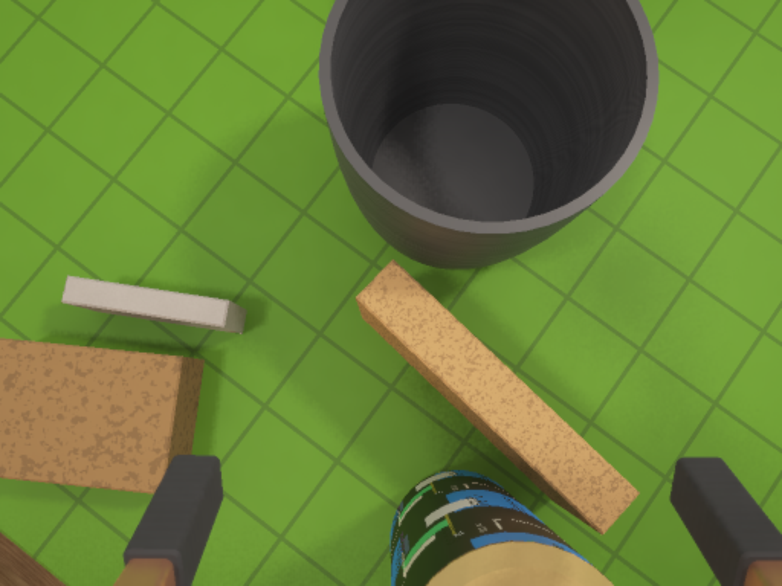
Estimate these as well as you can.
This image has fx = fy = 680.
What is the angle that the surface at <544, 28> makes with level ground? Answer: 88°
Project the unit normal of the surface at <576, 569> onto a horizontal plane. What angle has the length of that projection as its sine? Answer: 45°
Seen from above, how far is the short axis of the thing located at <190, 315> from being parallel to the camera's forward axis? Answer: 9°
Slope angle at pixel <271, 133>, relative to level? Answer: 0°
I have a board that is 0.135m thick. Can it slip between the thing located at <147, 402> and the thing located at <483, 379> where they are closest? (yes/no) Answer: No
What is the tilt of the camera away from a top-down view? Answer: 8°
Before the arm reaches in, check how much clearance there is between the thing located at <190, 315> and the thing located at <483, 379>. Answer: 0.048m
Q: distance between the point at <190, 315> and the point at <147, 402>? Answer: 0.035m
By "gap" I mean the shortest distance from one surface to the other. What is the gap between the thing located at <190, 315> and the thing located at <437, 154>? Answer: 0.058m
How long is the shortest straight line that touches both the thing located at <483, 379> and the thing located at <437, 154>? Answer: 0.007m
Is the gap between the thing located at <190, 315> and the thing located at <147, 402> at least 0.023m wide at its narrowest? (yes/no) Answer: No
